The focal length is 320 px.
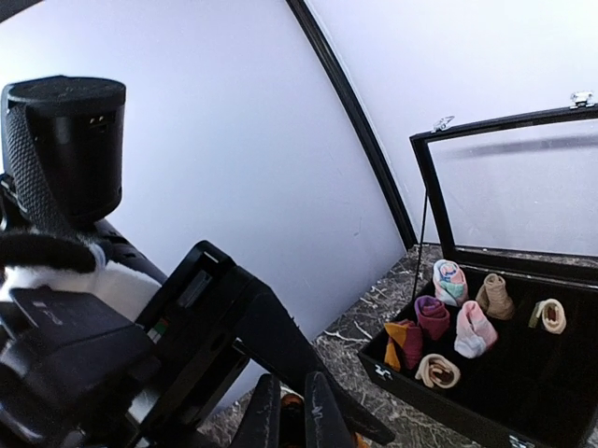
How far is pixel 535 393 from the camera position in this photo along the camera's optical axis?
26.3cm

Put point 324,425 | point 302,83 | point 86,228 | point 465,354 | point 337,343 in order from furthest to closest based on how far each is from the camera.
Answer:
1. point 302,83
2. point 337,343
3. point 465,354
4. point 86,228
5. point 324,425

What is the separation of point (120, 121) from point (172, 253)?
0.50m

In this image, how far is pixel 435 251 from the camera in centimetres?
73.8

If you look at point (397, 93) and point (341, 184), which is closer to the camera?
point (397, 93)

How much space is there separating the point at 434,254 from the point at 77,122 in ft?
2.55

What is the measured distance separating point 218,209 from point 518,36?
64.6 centimetres

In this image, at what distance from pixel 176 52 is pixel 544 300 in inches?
31.72

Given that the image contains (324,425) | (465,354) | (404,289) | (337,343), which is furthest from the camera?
(404,289)

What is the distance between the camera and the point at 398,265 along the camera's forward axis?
0.77m

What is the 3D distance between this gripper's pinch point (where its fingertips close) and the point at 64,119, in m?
0.13

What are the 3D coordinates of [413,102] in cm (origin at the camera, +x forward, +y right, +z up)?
(63.2, 27.0, 26.9)

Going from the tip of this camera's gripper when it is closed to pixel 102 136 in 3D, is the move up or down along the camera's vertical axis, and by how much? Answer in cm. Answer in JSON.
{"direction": "up", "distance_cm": 8.8}

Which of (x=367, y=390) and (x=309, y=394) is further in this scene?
(x=367, y=390)

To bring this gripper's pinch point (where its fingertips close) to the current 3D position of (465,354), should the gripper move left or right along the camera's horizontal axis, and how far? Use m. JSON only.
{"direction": "right", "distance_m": 0.235}

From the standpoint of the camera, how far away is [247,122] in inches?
25.98

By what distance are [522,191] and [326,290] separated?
1.628 ft

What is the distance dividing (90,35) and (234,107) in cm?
36.0

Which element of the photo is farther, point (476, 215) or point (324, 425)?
point (476, 215)

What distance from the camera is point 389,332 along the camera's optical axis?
1.502ft

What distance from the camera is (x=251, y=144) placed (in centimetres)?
66.6

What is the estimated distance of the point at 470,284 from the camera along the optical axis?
0.49 metres

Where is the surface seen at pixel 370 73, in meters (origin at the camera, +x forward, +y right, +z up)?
(0.679, 0.188, 0.355)

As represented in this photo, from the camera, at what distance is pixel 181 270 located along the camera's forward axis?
0.11 meters

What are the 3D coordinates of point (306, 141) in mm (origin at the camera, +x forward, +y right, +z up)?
(732, 39, 195)

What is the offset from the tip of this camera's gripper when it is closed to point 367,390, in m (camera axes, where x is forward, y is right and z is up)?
(0.376, 0.127, -0.222)

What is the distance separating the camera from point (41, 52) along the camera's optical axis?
0.44m
